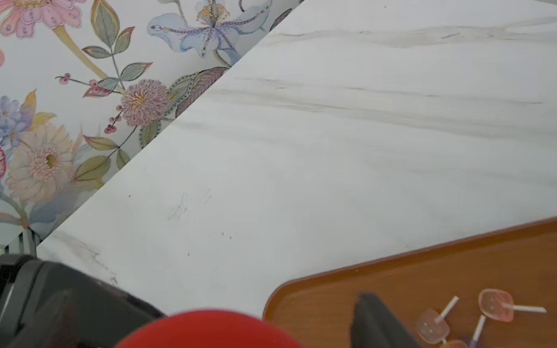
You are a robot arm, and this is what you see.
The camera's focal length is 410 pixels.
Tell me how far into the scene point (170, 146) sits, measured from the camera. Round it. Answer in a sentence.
From the viewpoint of this photo, point (170, 146) is 64 centimeters away.
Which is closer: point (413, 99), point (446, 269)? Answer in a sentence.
Between point (413, 99) and point (446, 269), the one more in the foreground is point (446, 269).
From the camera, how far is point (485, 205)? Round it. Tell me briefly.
The distance between the lens and point (485, 205) is 41 centimeters.
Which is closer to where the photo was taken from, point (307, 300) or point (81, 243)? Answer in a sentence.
When point (307, 300) and point (81, 243) are compared by distance to the camera, the closer is point (307, 300).
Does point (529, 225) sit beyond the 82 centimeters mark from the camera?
no
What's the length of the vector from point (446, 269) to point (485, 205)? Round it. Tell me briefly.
The Euclidean distance from point (446, 269) to point (485, 205) measures 7 centimeters.
